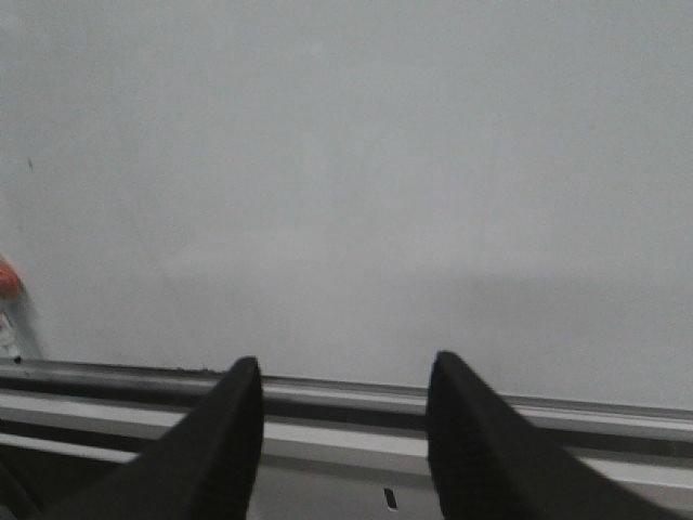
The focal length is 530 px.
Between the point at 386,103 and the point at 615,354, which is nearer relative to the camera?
the point at 386,103

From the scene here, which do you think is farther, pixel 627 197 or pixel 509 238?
pixel 509 238

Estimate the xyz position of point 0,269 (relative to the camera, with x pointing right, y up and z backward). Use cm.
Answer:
(-24.4, -1.4, -37.2)

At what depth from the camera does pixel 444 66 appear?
219mm

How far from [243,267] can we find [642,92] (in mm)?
214

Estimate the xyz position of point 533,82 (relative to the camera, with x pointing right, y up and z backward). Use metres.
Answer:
(0.073, 0.066, -0.212)

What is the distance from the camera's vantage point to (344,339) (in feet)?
1.025

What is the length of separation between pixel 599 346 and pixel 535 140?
0.367 feet

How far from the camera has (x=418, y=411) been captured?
31.7 centimetres

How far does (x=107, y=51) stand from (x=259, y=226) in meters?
0.113

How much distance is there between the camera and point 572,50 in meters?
0.203

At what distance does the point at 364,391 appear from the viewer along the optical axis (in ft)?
1.079

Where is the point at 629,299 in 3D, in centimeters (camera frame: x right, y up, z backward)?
(12.9, -2.3, -24.7)

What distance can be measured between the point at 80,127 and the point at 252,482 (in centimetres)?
25.3

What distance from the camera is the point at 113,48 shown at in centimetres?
26.2

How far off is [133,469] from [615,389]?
0.266 meters

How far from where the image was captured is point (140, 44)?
0.844ft

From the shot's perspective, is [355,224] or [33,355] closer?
[355,224]

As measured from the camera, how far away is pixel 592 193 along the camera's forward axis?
0.227m

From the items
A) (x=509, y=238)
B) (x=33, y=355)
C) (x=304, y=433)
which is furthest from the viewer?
(x=33, y=355)

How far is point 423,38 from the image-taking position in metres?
0.217

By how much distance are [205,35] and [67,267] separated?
19.7 centimetres

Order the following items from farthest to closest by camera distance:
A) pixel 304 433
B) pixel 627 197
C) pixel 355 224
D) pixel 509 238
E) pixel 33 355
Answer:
pixel 33 355
pixel 304 433
pixel 355 224
pixel 509 238
pixel 627 197
